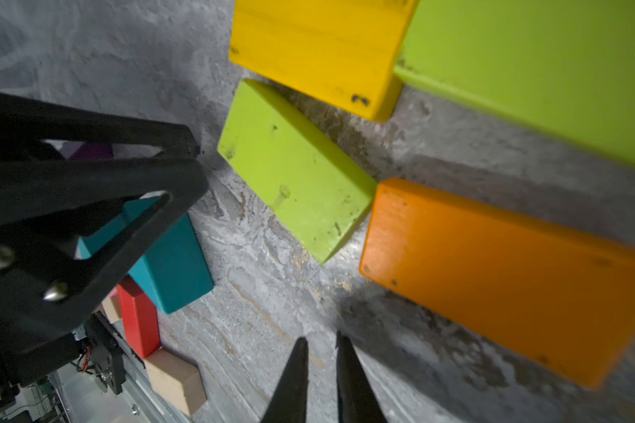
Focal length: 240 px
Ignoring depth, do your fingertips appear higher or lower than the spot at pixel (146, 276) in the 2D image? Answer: In the 2D image, the fingertips appear lower than the spot at pixel (146, 276).
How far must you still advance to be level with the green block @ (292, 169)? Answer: Close to 1.5 centimeters.
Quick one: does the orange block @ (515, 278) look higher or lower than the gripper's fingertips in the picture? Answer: The orange block @ (515, 278) is higher in the picture.
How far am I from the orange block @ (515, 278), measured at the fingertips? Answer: The fingertips are 6.9 centimeters from the orange block @ (515, 278).
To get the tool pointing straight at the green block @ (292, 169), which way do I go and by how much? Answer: I'd say 1.1 centimeters to the left and 6.4 centimeters up.
